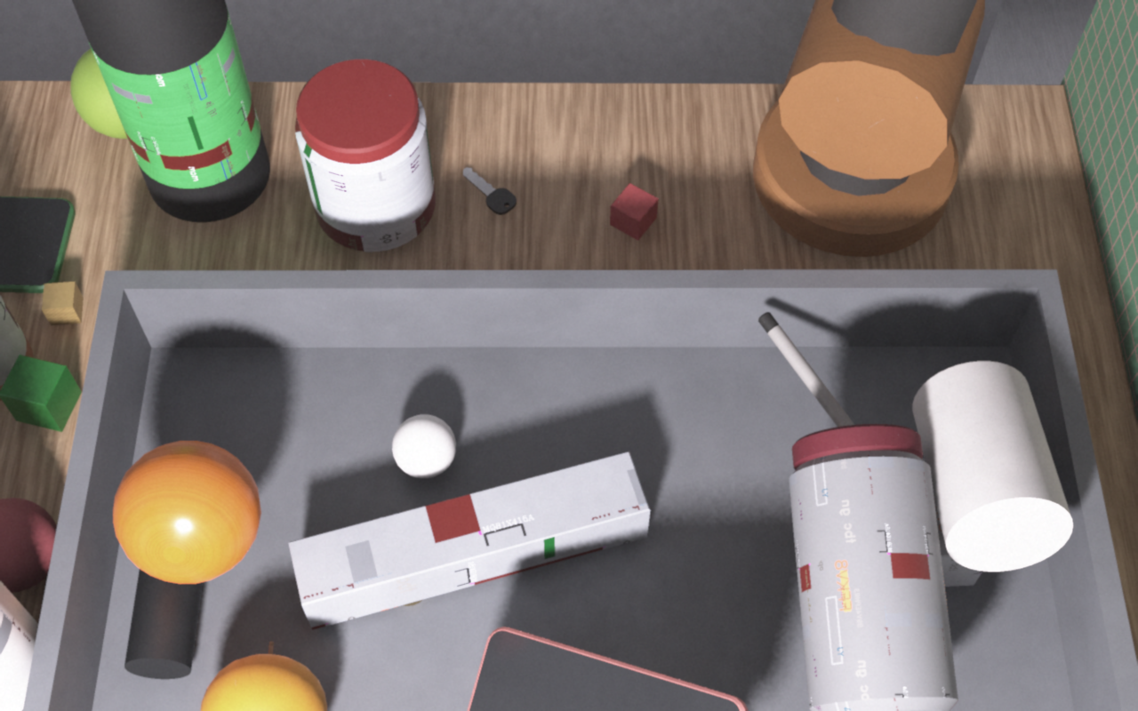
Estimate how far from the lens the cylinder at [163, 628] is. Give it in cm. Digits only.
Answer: 84.6
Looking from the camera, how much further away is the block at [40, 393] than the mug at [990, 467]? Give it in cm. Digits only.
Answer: 12.9
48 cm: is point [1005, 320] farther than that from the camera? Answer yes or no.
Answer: Yes
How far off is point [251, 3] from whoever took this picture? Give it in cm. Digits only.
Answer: 130.8
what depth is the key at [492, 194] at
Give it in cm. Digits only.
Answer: 104.8
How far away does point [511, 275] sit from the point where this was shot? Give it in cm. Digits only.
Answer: 92.7
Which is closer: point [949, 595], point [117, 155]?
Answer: point [949, 595]
